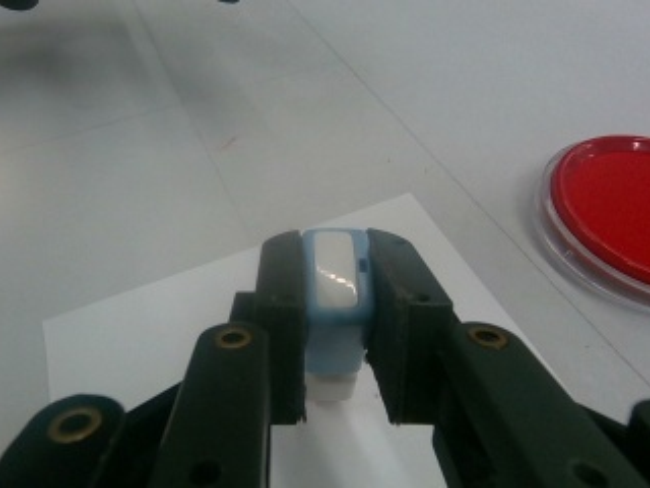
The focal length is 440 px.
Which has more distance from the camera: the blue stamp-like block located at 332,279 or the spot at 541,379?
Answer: blue stamp-like block located at 332,279
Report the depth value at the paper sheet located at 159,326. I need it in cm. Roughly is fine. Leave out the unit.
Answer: 15
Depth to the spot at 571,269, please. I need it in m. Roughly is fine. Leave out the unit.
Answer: 0.17
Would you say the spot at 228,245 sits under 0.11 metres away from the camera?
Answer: Nope.
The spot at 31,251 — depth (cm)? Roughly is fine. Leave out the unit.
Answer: 17
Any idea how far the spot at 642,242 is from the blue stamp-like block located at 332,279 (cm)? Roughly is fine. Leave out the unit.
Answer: 13
